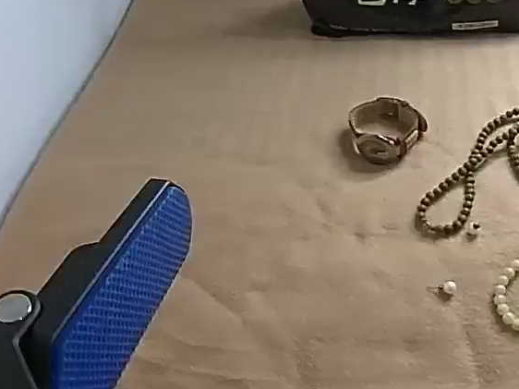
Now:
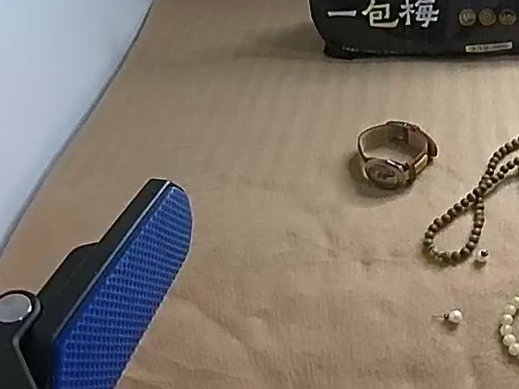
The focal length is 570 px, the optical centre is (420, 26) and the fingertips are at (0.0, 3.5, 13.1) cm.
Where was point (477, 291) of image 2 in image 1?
[470, 262]
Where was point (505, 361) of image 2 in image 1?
[499, 330]
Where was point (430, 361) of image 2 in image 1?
[427, 331]
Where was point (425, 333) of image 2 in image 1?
[420, 304]
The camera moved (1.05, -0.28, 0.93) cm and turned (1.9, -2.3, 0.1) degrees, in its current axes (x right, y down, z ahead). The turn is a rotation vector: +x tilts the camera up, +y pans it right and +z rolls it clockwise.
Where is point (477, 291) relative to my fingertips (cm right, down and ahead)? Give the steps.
Match in image 1: (470, 262)
Lens distortion: too large to triangulate
Depth ≈ 34.2 cm
Right of the camera ≈ 3.7 cm
Down from the camera ≈ 17.3 cm
Offset = (right, down, depth) - fingertips = (3.7, 17.3, 34.2) - (0.0, 3.5, 13.1) = (3.7, 13.8, 21.1) cm
Between the fingers? no
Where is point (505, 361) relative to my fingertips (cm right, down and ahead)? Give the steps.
Match in image 1: (499, 330)
Lens distortion: too large to triangulate
Depth ≈ 29.7 cm
Right of the camera ≈ 5.1 cm
Down from the camera ≈ 20.2 cm
Offset = (right, down, depth) - fingertips = (5.1, 20.2, 29.7) - (0.0, 3.5, 13.1) = (5.1, 16.7, 16.6) cm
Between the fingers? no
